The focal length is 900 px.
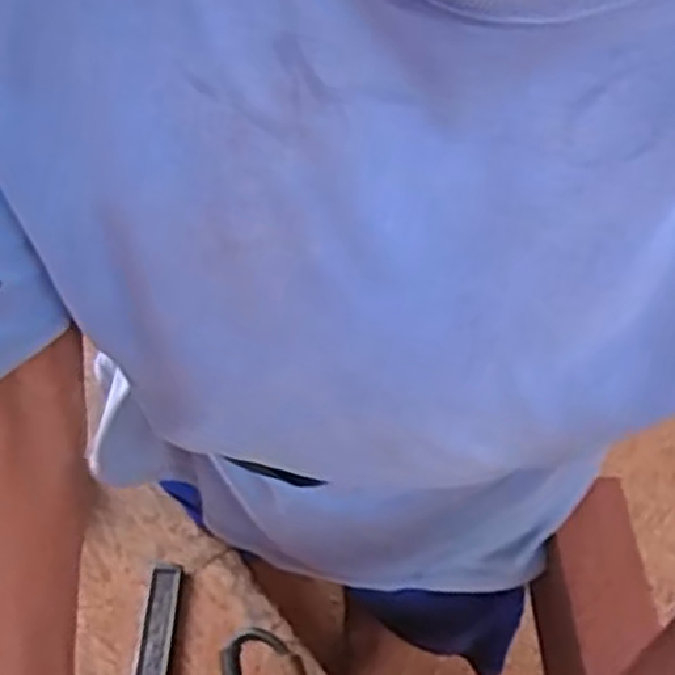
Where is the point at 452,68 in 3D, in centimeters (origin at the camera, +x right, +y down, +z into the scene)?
(3.0, -7.0, 23.4)

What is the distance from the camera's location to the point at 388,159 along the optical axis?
264mm

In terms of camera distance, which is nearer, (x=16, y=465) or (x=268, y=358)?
(x=268, y=358)

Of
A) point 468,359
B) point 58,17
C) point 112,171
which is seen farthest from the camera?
point 468,359

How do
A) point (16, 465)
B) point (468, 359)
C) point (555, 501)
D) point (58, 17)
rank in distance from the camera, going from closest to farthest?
point (58, 17), point (468, 359), point (16, 465), point (555, 501)

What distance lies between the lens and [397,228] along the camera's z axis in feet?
0.940

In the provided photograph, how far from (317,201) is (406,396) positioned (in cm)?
12.0

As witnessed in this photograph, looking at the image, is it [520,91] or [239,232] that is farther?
[239,232]

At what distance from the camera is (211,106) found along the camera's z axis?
251mm

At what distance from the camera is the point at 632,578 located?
61.0cm

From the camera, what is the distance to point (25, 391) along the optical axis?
0.427m

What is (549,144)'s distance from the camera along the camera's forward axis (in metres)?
0.248

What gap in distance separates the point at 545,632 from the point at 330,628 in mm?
628

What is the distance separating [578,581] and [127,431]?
31.3 centimetres

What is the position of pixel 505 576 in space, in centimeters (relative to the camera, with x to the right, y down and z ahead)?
(11.8, 17.0, 66.3)

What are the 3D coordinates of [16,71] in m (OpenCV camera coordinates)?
(-0.091, -0.075, 0.245)

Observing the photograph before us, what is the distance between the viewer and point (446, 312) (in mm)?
319

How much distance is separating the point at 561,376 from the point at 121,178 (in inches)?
6.97

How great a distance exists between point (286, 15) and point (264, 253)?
96 millimetres

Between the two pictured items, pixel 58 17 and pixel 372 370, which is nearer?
pixel 58 17

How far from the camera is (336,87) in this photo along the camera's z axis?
244 mm

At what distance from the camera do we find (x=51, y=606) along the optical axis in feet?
1.428

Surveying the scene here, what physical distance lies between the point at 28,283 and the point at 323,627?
1.022m
